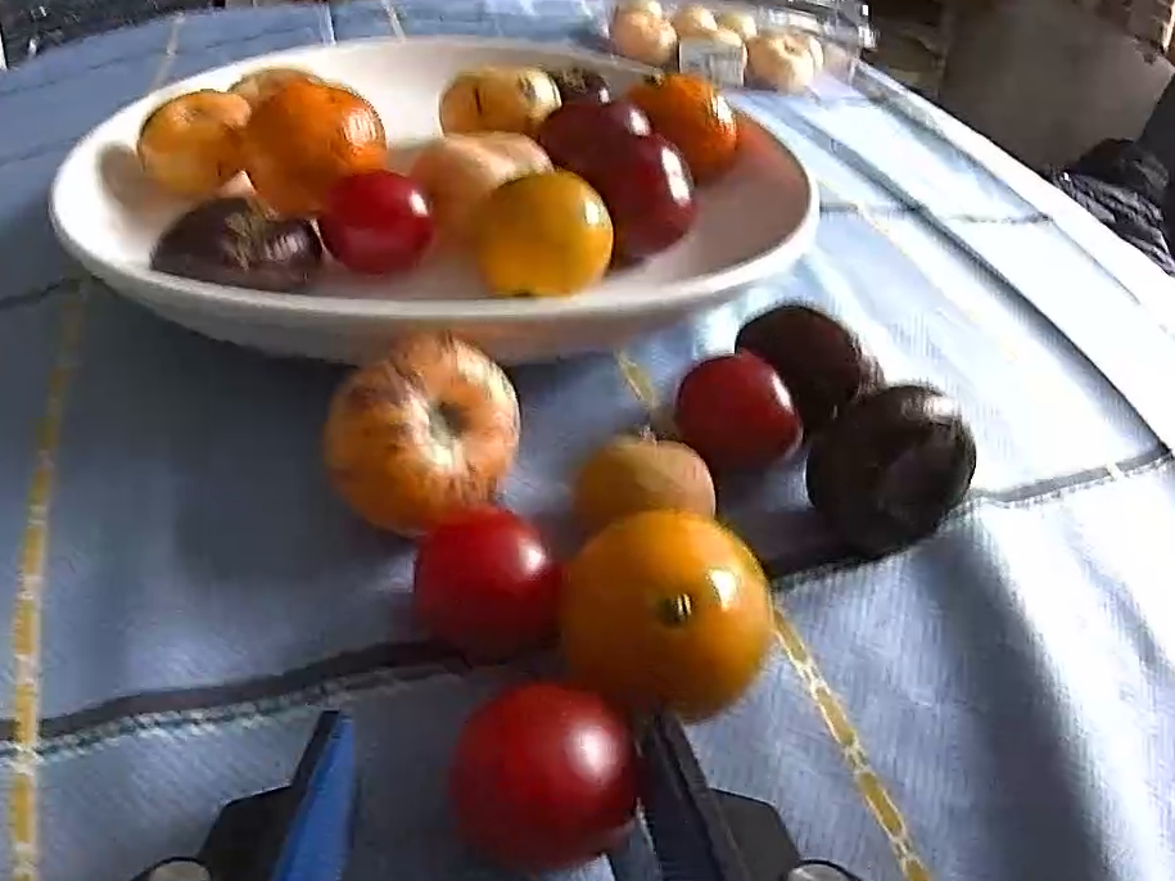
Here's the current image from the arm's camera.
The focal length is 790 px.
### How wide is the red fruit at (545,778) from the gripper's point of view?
About 2.7cm, judging by the image.

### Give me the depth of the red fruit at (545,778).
10.5cm.

